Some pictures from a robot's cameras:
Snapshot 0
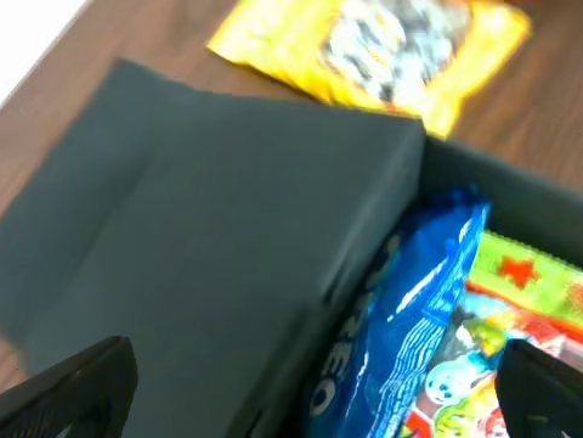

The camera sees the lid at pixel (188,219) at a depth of 21 centimeters.
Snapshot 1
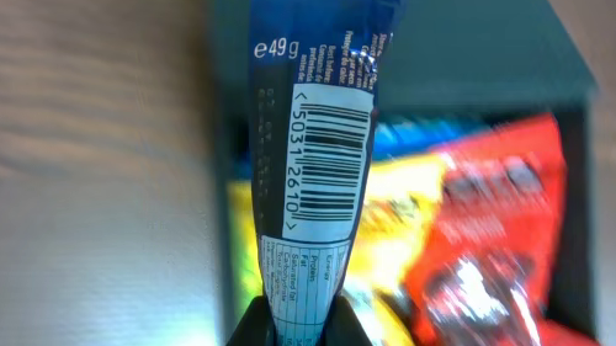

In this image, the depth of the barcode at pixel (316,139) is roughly 8 centimeters.
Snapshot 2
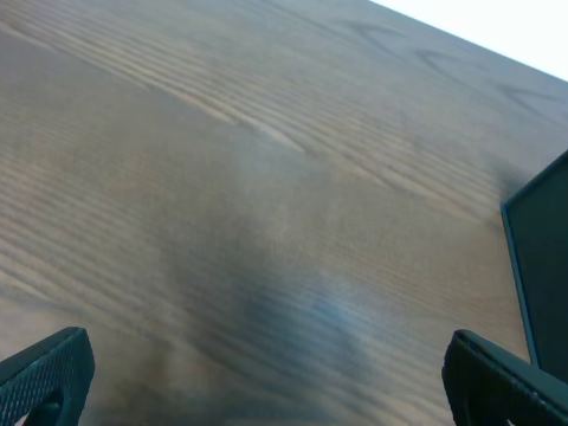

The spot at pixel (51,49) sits 30 centimeters from the camera.
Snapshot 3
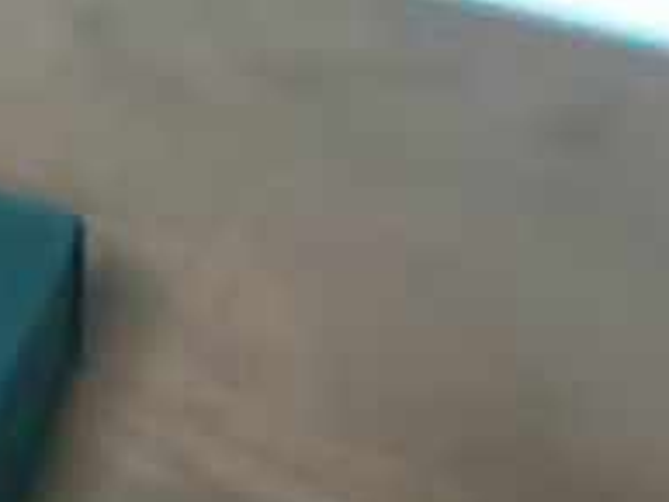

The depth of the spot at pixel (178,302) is 47 centimeters.
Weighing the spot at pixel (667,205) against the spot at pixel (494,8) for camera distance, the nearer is the spot at pixel (667,205).
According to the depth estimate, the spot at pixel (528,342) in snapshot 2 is 26 centimeters from the camera.
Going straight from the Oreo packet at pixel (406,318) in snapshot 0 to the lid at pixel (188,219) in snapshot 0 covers 12 centimeters.
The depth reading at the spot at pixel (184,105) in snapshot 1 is 23 centimeters.
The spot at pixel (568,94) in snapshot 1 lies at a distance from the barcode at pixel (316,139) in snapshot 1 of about 19 centimeters.
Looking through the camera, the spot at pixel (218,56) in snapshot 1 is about 17 centimeters away.
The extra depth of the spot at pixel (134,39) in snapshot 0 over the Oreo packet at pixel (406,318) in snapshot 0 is 15 centimeters.
